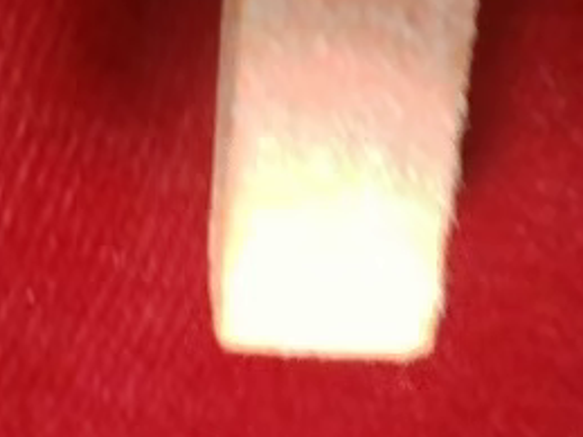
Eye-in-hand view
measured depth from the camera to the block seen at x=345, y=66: 15 centimeters
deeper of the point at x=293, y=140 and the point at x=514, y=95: The point at x=514, y=95
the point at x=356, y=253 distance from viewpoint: 16 centimeters
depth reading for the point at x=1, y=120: 19 centimeters
